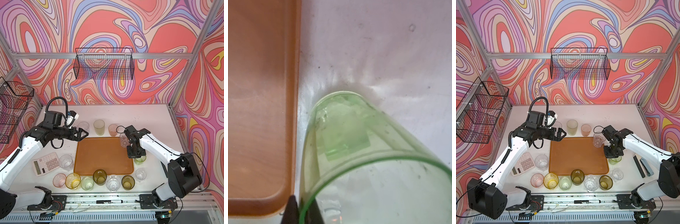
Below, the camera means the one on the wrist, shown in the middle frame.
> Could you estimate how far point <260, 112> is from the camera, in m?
0.138
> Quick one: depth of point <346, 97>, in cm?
15.0
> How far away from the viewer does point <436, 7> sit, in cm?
13.4
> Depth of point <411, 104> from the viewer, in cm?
16.5
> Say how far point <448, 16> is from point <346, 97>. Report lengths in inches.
3.2
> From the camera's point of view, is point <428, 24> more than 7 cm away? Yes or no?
Yes.
